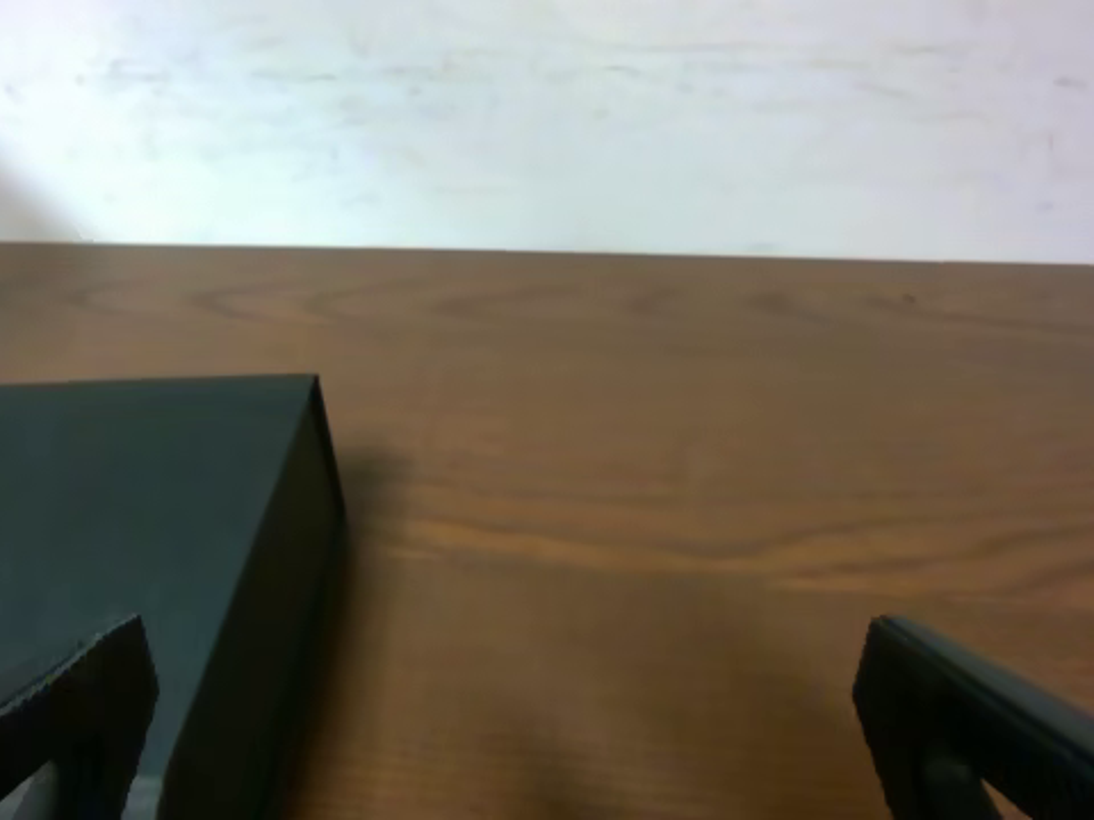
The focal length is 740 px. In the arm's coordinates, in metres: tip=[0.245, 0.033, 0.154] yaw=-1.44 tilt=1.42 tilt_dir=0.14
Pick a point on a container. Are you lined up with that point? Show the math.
Container: pixel (28, 547)
Where the gripper would land, going straight down: below the image
Error right in the image ≈ -0.158 m
Error up in the image ≈ 0.112 m
Image right, in the arm's axes = (cos(yaw), sin(yaw)) = (cos(-1.44), sin(-1.44)) = (0.130, -0.991)
Image up, in the arm's axes = (-sin(yaw), cos(yaw)) = (0.991, 0.130)
Move = error right · image right + error up · image up = -0.158 · (0.130, -0.991) + 0.112 · (0.991, 0.130) = (0.090, 0.171) m
Target = tip + move = (0.245, 0.033) + (0.090, 0.171) = (0.335, 0.204) m
Distance to move = √(0.090² + 0.171²) = 0.193 m
Lined up (within 0.02 m)? 0.193 ≥ 0.02, so no
